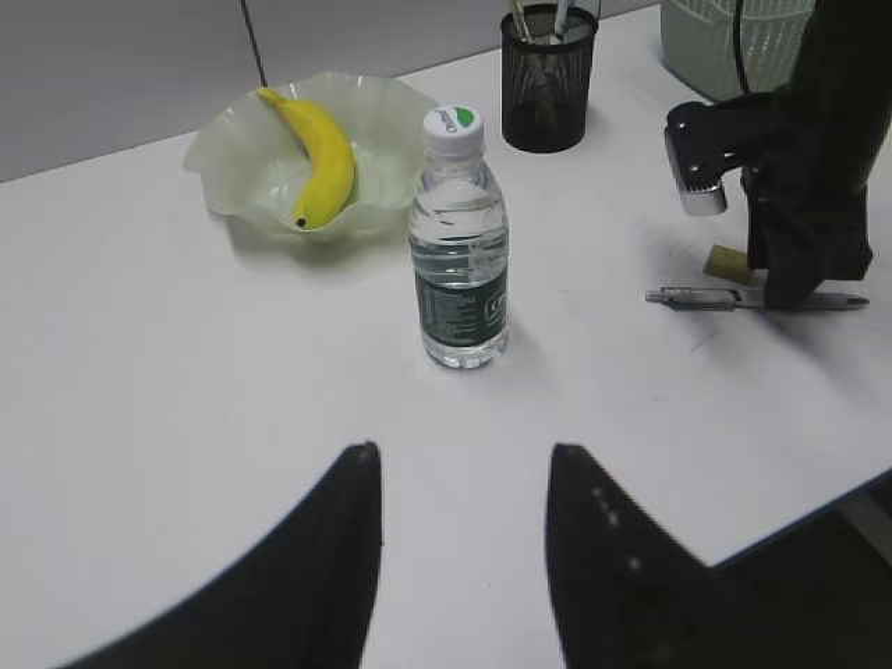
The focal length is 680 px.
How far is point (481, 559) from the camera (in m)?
0.364
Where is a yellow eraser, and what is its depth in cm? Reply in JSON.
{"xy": [726, 264], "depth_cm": 49.3}
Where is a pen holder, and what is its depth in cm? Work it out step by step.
Location: (547, 70)
Edges: (502, 78), (588, 78)
Apparent span = 588 - 502 = 86 px
Physical span ≈ 7.4 cm
Depth = focal length × physical span / apparent span = 680 × 7.4 / 86 = 58.5 cm
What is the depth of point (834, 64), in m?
0.328
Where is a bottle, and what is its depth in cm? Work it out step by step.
Location: (456, 216)
Edges: (410, 237), (508, 237)
Apparent span = 508 - 410 = 98 px
Physical span ≈ 5.5 cm
Depth = focal length × physical span / apparent span = 680 × 5.5 / 98 = 38.2 cm
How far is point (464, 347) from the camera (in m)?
0.434
